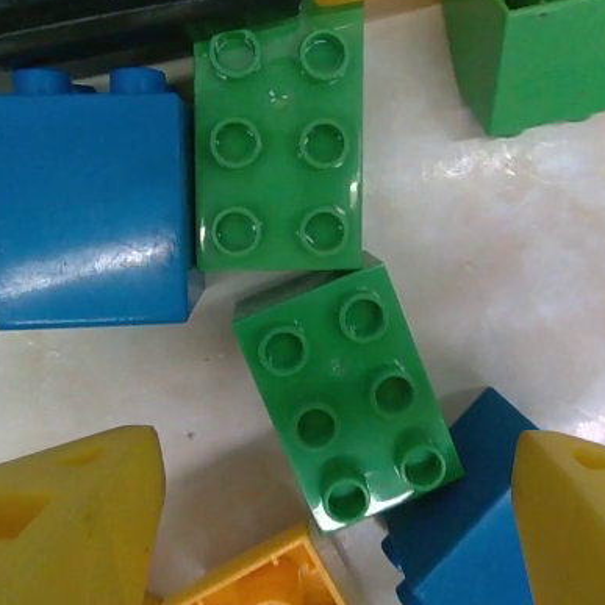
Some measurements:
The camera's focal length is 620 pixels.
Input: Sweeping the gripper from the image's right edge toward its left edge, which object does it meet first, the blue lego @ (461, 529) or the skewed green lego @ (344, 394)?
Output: the blue lego
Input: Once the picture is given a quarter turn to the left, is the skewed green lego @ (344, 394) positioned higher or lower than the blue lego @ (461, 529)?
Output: lower
